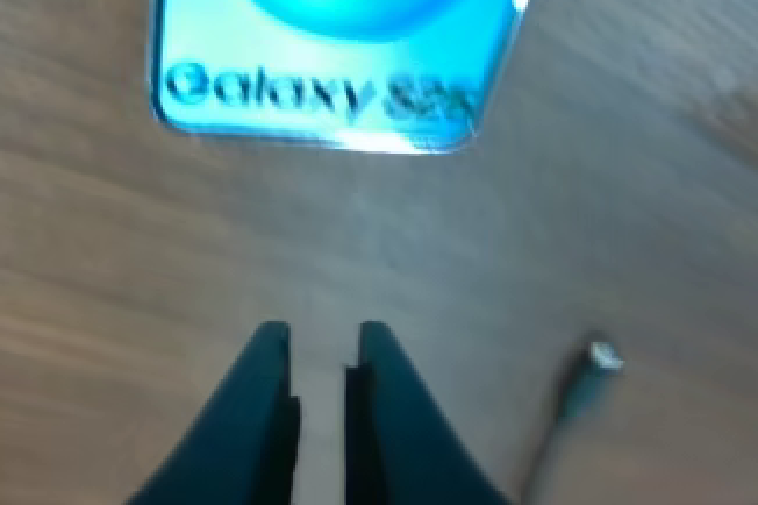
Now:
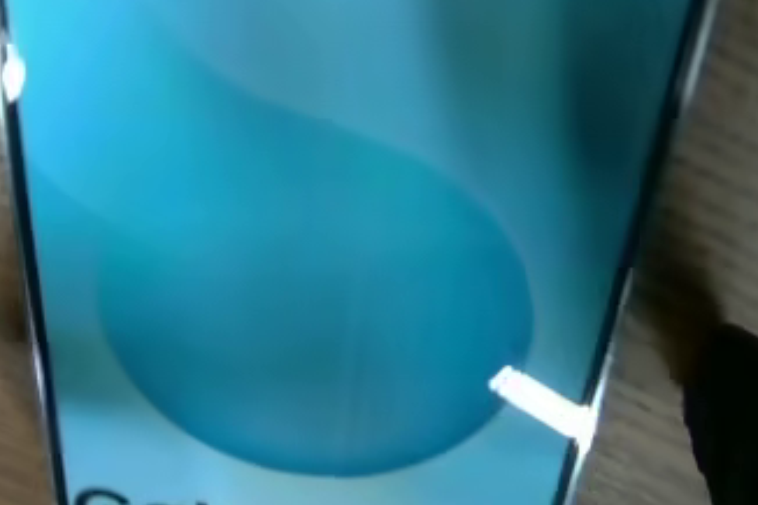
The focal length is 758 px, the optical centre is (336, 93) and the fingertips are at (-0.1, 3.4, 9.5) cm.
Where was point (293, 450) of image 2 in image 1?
[334, 15]
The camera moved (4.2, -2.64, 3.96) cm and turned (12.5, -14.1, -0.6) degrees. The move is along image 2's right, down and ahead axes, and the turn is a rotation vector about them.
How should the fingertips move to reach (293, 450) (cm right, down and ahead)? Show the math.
In image 1: (334, 15)
Lens distortion: small
With the camera's turn undone = (334, 15) rotated by (-12.5, 14.1, 0.6) degrees = (525, 183)
Disparity in y = 183 - 450 = -267 px
Pixels from centre = 183 - 93 = 90 px
Depth = (focal length * move down - pixels from centre * move ahead) / disparity = (758 * (-2.64) - 90 * 3.96) / (-267) = (-2001.12 - 356.4) / (-267) = -2357.52 / (-267) = 8.8 cm
Right of the camera = (x - centre x) * depth / focal length = (293 - 336) * 8.8 / 758 = -0.5 cm
Down from the camera = (y - centre y) * depth / focal length = (450 - 93) * 8.8 / 758 = 4.1 cm
Offset = (right, down, depth) - fingertips = (-0.5, 4.1, 8.8) - (-0.1, 3.4, 9.5) = (-0.4, 0.7, -0.7) cm
Would the fingertips close on that exact spot? yes
